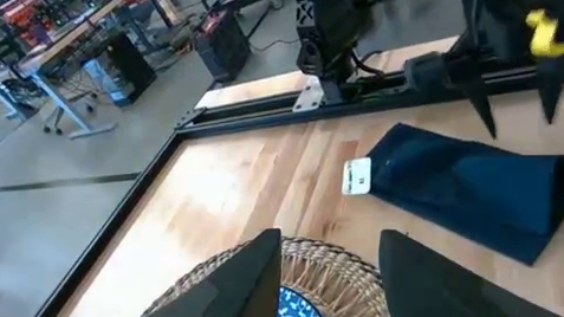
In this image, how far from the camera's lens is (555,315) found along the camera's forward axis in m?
0.059

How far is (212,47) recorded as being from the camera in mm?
2967

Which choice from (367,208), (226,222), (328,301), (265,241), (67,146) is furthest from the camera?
(67,146)

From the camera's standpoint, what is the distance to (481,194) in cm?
39.7

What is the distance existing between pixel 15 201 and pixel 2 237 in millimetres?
494

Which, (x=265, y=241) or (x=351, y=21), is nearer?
(x=265, y=241)

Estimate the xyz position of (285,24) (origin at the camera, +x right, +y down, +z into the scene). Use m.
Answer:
(0.035, -1.203, 3.524)

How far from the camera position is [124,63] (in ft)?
12.602

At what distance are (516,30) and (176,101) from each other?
3.298 metres

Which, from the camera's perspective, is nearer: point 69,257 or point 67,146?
point 69,257

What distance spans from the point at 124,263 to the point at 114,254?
0.040 meters

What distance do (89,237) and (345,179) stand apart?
2.331 m

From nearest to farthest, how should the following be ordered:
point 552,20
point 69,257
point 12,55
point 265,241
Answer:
point 265,241 < point 552,20 < point 69,257 < point 12,55

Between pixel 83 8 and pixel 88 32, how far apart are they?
13.57 inches

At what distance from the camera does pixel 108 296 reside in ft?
1.821

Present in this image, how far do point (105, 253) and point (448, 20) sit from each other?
8.456 ft

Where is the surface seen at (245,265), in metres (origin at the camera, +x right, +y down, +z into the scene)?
(-0.008, 0.023, 0.080)

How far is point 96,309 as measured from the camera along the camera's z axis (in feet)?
1.788

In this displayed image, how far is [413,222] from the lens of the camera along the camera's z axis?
41.2 centimetres

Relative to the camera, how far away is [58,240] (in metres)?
2.529

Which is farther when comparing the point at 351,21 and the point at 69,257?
the point at 69,257

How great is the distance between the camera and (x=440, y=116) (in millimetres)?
520

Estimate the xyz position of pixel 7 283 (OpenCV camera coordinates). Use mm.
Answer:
(-1743, 794, 2427)
